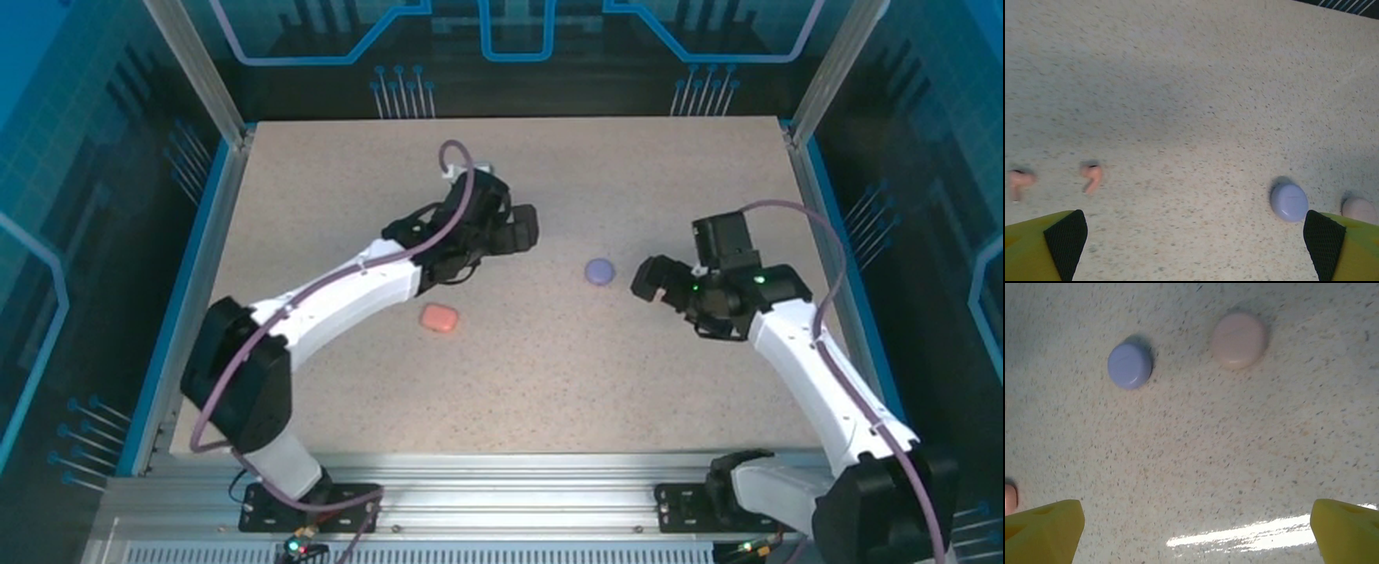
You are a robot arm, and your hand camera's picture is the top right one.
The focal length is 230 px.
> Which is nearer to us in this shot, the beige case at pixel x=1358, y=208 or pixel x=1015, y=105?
pixel x=1015, y=105
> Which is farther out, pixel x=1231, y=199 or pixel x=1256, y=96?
pixel x=1256, y=96
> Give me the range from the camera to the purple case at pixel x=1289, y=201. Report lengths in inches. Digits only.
11.1
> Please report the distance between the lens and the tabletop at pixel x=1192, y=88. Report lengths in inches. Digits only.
12.6
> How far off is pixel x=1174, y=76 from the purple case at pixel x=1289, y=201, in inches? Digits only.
8.8
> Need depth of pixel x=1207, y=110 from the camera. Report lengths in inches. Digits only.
12.5
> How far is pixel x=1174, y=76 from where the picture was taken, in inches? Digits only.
12.6
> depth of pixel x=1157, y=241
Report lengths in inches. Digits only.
9.6
